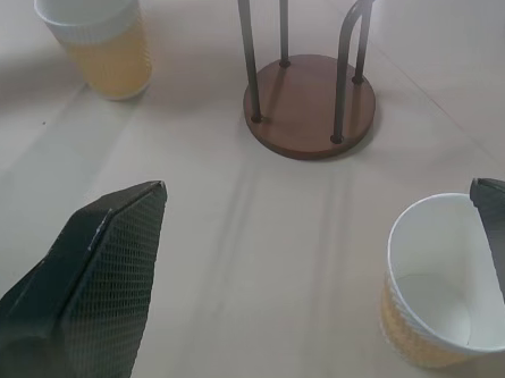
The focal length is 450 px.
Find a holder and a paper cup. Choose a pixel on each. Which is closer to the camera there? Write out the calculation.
Holder: pixel (319, 99), depth ≈ 35.7 cm
Paper cup: pixel (92, 14), depth ≈ 30.7 cm
Depths: 30.7 < 35.7
Closer: paper cup
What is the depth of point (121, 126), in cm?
35.3
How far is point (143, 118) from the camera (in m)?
0.357
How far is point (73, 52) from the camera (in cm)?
33.0
